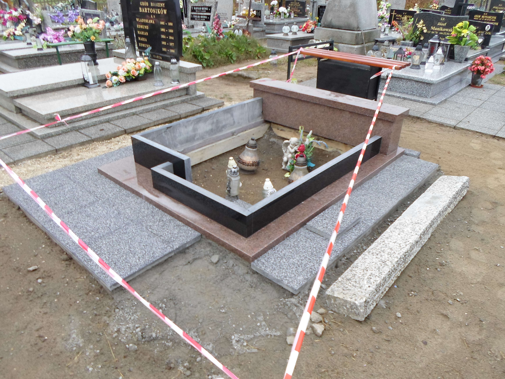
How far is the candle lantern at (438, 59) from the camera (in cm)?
566.0
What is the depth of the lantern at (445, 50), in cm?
618.5
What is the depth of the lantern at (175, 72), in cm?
546.5
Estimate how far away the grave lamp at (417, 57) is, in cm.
539.6
